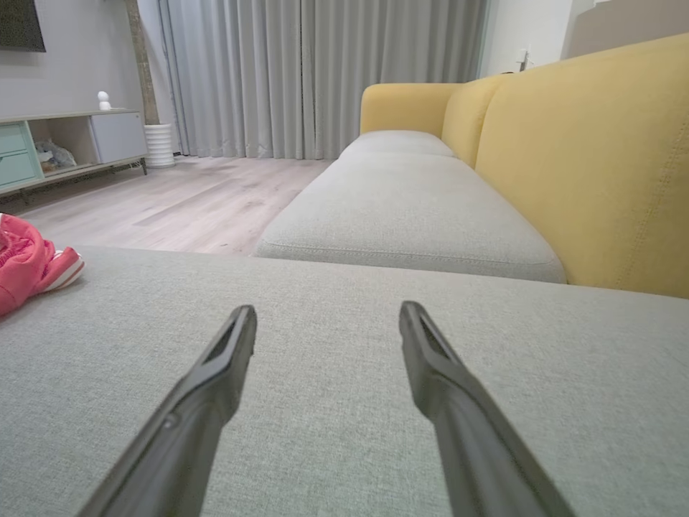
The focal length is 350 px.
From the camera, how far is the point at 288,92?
360.2 cm

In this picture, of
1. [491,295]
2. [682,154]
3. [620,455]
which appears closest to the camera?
[620,455]

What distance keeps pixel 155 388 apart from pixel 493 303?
316 mm

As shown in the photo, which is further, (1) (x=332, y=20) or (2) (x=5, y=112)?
(1) (x=332, y=20)

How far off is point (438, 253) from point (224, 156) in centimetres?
376.5

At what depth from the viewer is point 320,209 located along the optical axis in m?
0.751

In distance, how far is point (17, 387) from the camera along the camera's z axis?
0.767 ft

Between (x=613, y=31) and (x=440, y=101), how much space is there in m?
1.443

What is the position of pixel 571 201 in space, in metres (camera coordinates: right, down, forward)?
(0.414, -0.103, 0.677)

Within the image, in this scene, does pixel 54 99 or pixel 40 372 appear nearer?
pixel 40 372

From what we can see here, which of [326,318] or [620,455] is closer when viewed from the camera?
[620,455]

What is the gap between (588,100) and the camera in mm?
681

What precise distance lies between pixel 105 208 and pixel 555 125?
224.9 cm

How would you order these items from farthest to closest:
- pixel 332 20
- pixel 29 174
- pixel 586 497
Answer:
pixel 332 20 > pixel 29 174 > pixel 586 497

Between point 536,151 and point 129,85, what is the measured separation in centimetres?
346.8

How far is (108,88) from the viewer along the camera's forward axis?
2874mm

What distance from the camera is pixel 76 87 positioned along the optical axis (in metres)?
2.568

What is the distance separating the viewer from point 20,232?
403 millimetres

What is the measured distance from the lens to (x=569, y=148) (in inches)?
28.29

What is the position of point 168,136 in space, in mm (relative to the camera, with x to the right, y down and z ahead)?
(-1595, -1108, 3196)

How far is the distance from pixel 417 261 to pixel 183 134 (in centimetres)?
399.6

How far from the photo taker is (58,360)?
0.260m

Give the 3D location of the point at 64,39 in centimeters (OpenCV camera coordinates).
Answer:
(-199.0, -156.6, 245.3)
